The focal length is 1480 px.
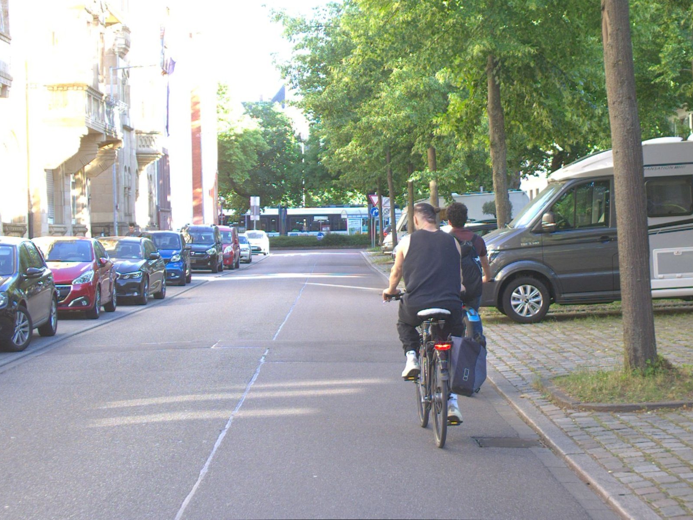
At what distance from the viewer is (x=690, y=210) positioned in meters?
23.9

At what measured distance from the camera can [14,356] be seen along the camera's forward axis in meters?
18.5

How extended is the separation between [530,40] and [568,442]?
13.7m

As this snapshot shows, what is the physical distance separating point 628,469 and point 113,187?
148 ft

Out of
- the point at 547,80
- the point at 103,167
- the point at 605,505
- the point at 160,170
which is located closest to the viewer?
the point at 605,505

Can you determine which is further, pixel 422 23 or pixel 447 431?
pixel 422 23

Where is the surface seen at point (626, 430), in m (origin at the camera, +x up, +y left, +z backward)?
(-1.27, -2.10, -11.14)

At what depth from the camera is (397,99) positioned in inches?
1469

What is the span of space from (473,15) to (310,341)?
654 centimetres

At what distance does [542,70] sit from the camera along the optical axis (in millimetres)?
25914

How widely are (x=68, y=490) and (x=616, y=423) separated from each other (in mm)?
4604

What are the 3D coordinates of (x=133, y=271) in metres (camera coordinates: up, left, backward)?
(-0.23, 4.55, -31.70)

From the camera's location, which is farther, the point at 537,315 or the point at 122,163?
the point at 122,163

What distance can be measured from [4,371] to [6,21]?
13.5 meters

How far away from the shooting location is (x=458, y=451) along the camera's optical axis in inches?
401

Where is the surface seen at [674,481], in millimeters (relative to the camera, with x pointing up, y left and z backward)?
(-1319, -1971, -8917)

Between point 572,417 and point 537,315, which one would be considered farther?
point 537,315

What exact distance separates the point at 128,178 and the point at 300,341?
1266 inches

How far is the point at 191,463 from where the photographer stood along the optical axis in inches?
390

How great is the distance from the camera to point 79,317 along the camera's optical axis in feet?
86.4

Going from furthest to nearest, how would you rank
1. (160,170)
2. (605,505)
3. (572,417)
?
(160,170) > (572,417) > (605,505)

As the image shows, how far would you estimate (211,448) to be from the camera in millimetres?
10613

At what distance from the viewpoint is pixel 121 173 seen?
53.4 m
